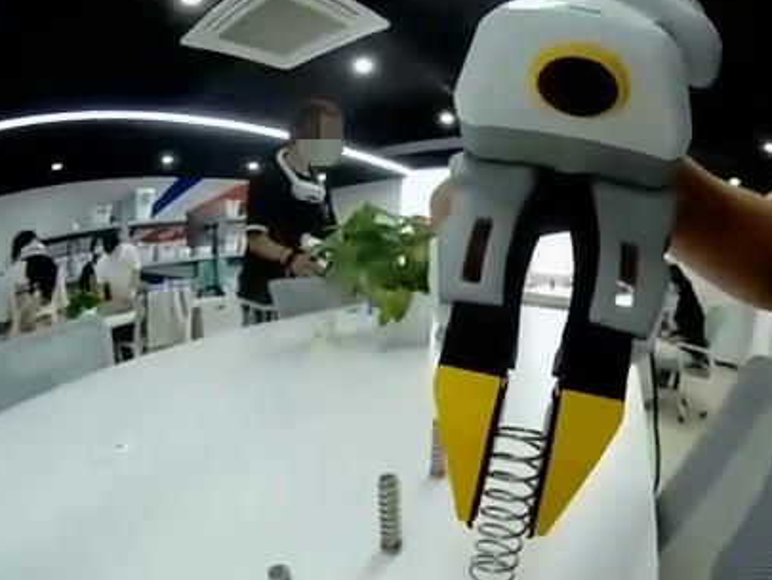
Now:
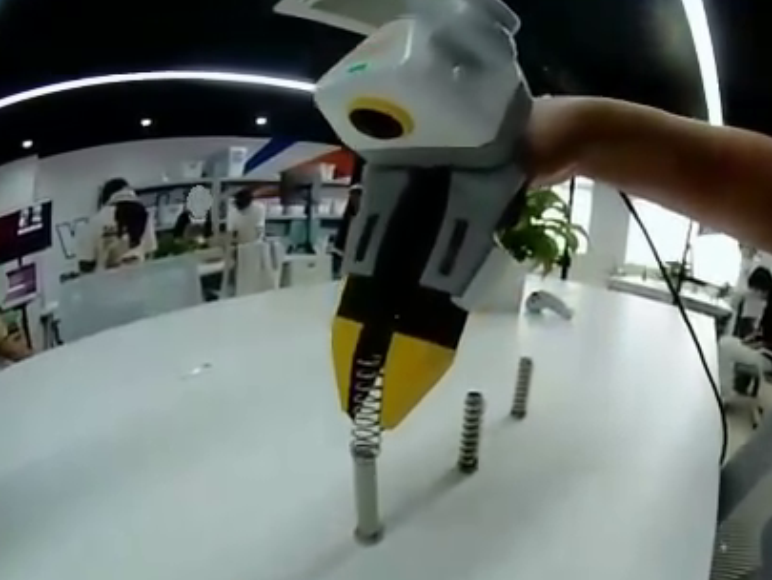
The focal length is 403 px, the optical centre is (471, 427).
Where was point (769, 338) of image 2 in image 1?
[685, 332]
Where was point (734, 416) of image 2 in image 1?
[660, 414]
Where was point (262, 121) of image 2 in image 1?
[168, 159]
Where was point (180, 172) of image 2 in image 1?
[89, 218]
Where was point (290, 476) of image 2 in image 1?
[213, 578]
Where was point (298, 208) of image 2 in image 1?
[205, 249]
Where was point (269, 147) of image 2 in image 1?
[176, 187]
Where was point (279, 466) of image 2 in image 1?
[200, 567]
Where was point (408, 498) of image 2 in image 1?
out of view
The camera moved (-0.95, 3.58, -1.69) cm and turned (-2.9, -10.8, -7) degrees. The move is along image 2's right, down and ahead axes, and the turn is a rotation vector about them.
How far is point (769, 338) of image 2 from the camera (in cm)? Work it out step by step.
Match in image 1: (685, 332)
Lens distortion: too large to triangulate
Depth by eye ≈ 262.9 cm
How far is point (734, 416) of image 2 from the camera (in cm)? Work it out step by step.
Match in image 1: (660, 414)
Lens distortion: too large to triangulate
Depth by eye ≈ 272.0 cm
